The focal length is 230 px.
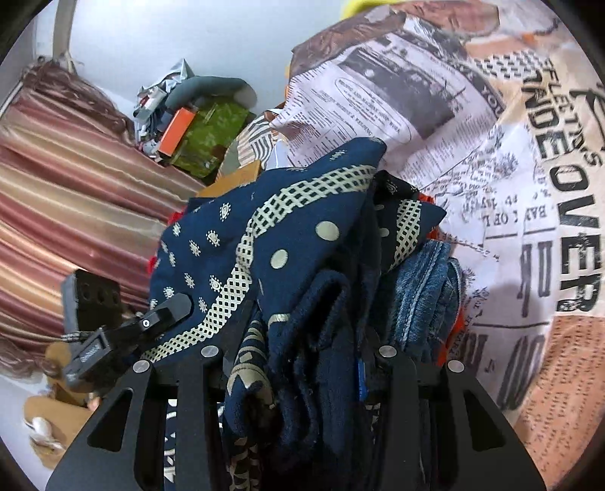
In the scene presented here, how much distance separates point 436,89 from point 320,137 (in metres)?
0.159

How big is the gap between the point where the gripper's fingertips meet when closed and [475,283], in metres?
0.158

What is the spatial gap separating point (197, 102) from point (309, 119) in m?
1.203

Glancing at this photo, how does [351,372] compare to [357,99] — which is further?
[357,99]

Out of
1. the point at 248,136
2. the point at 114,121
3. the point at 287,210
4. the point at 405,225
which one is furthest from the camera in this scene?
the point at 114,121

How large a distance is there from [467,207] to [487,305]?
8.6 cm

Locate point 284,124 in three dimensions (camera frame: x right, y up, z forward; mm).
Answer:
(-13, 157, 261)

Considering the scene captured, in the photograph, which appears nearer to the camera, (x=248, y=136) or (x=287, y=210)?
(x=287, y=210)

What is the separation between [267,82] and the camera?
3.712 feet

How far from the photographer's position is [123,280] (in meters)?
1.234

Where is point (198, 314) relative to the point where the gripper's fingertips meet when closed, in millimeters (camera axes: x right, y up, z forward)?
(-63, -4, 7)

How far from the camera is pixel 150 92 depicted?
38.17 inches

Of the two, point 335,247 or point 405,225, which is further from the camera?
point 405,225

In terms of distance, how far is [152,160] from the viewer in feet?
4.335

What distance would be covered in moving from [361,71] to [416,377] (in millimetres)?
322

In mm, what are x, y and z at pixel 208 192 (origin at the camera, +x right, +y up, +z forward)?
(-306, 201, 764)

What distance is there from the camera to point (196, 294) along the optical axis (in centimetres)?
13.8

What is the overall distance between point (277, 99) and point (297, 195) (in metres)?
1.504

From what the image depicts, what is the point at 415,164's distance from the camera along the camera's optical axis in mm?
243

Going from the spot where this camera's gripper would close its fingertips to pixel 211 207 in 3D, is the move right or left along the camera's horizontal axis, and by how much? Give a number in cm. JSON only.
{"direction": "left", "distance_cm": 5.1}

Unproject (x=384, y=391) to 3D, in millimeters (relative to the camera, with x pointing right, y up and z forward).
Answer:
(28, -45, 61)

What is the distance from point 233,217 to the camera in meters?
0.123

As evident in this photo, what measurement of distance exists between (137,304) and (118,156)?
3.407 feet

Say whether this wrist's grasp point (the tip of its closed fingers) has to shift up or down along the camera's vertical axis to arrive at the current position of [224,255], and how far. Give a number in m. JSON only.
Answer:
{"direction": "up", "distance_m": 0.033}

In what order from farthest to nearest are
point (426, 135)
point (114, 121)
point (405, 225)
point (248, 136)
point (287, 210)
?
1. point (114, 121)
2. point (248, 136)
3. point (426, 135)
4. point (405, 225)
5. point (287, 210)

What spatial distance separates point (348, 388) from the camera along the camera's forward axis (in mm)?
65

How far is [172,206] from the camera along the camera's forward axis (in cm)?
150.2
